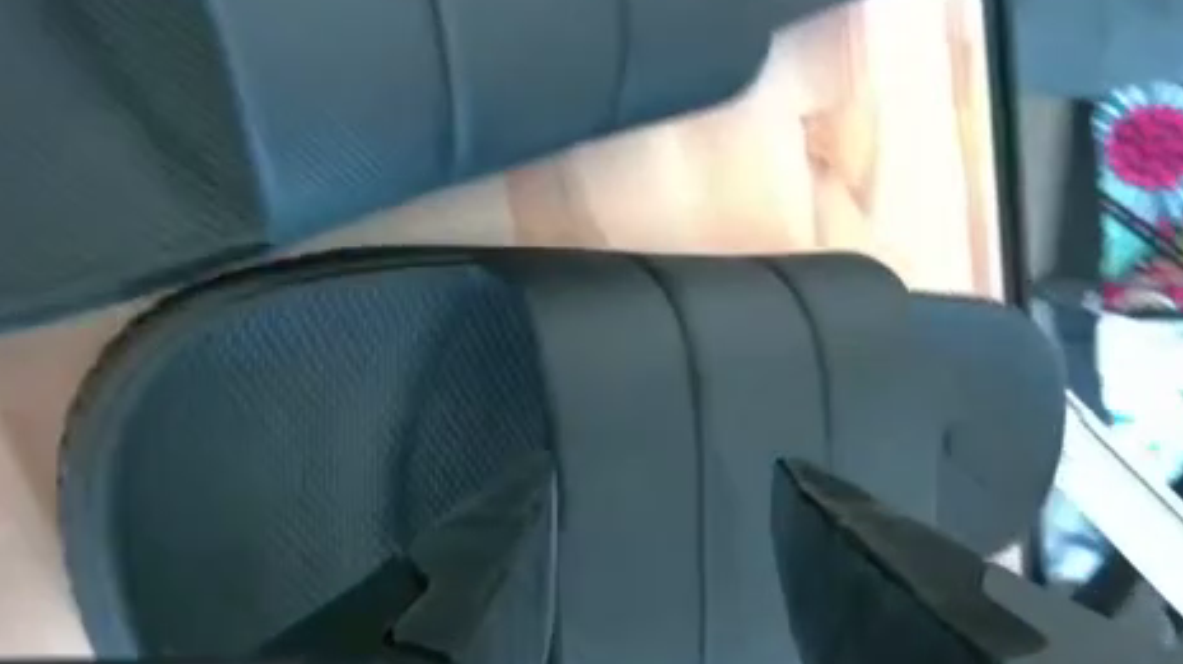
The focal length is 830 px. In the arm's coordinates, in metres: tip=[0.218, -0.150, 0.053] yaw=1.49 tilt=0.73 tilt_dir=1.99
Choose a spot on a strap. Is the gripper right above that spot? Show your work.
Strap: pixel (611, 466)
Spot straight below the gripper: (615, 477)
Offset right in the picture ≈ -0.001 m
Offset up in the picture ≈ 0.002 m
Picture right, in the arm's axes = (cos(yaw), sin(yaw)) = (cos(1.49), sin(1.49)) = (0.081, 0.997)
Picture up, in the arm's axes = (-sin(yaw), cos(yaw)) = (-0.997, 0.081)
Move = offset right × picture right + offset up × picture up = -0.001 × (0.081, 0.997) + 0.002 × (-0.997, 0.081) = (-0.002, -0.001) m
Target = tip + move = (0.218, -0.150) + (-0.002, -0.001) = (0.216, -0.151) m
Distance to move = √((-0.002)² + (-0.001)²) = 0.002 m
Lined up (within 0.02 m)? 0.002 < 0.02, so yes
